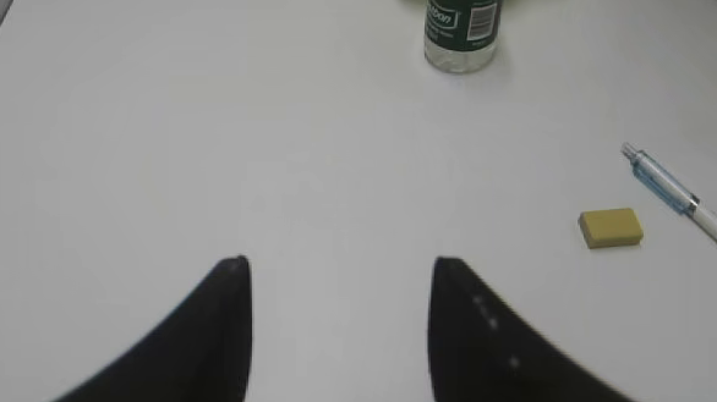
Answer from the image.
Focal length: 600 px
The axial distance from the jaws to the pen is 28 centimetres.
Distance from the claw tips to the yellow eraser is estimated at 32 centimetres.
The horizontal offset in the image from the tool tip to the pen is 21 centimetres right.
